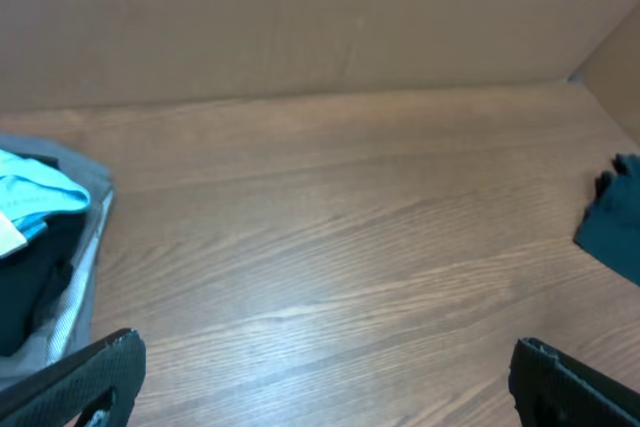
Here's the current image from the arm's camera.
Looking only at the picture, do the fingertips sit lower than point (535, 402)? no
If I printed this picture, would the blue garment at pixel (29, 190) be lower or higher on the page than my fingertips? higher
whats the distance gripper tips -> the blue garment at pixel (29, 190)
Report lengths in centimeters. 40.2 cm
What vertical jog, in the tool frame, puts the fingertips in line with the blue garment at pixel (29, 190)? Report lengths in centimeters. down: 6.9 cm
